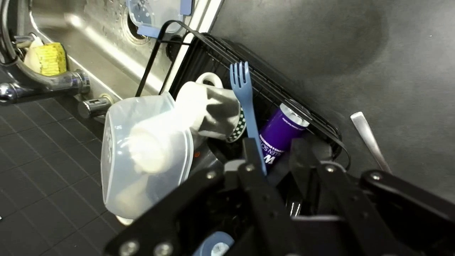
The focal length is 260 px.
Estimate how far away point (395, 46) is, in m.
0.35
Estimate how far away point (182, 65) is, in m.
0.46
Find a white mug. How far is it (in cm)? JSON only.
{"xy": [207, 105], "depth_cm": 35.6}
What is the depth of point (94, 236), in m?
0.49
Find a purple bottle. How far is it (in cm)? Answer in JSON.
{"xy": [285, 126], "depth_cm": 35.4}
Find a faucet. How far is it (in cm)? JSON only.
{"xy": [32, 86], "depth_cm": 54.6}
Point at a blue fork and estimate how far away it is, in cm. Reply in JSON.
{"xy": [240, 84], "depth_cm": 32.9}
